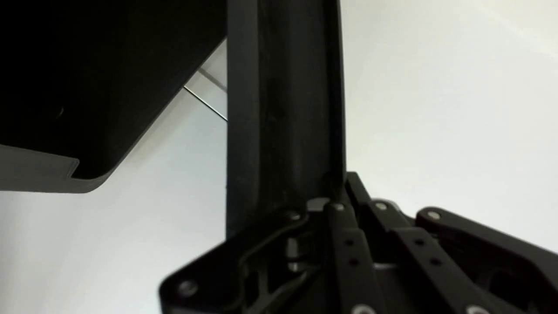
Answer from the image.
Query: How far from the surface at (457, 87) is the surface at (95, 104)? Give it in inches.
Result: 31.7 in
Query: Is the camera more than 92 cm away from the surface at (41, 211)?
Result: Nope
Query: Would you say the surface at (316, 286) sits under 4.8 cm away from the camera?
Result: Nope
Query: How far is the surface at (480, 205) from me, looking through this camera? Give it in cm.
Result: 69.8 cm
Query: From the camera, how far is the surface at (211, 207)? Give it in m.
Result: 0.703 m
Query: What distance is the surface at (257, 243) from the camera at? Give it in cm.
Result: 10.3 cm
